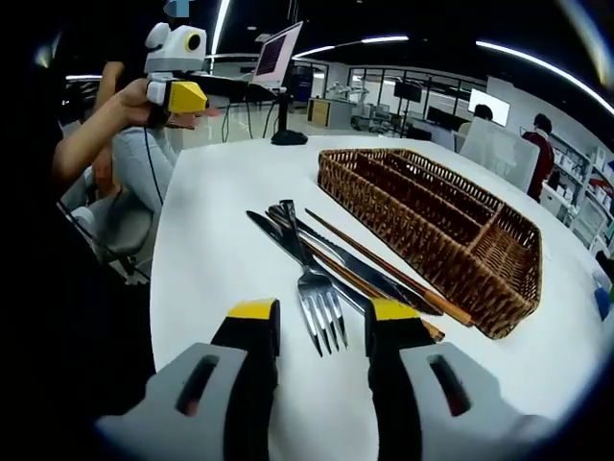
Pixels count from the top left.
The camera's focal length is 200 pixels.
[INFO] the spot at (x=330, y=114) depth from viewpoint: 4.16 m
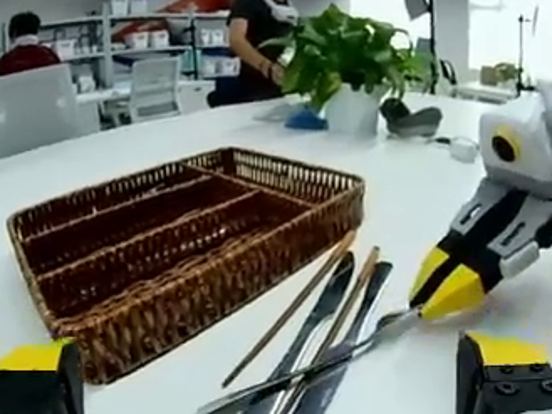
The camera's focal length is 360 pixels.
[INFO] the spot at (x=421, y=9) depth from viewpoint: 1.69 m
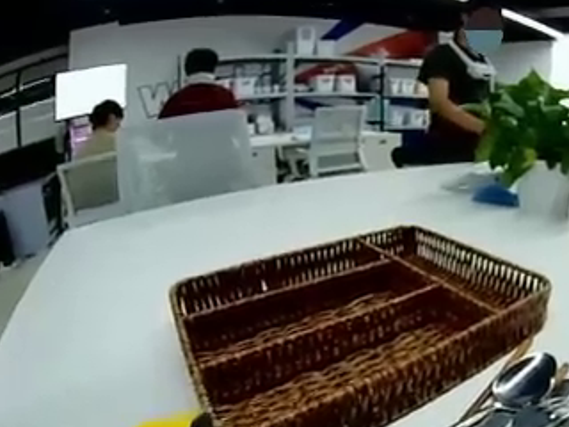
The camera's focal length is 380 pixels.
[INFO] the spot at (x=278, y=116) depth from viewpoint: 4.97 m
